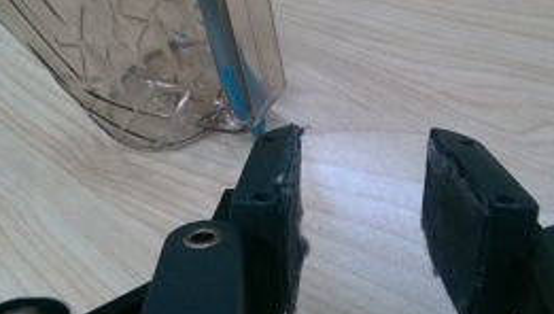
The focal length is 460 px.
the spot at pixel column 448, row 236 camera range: 3 inches
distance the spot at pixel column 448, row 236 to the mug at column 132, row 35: 5 inches
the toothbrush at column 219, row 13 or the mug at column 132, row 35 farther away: the mug
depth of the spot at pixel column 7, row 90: 10 inches
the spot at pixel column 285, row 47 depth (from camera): 9 inches
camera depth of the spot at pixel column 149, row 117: 7 inches
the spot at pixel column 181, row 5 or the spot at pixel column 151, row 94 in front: the spot at pixel column 181, row 5
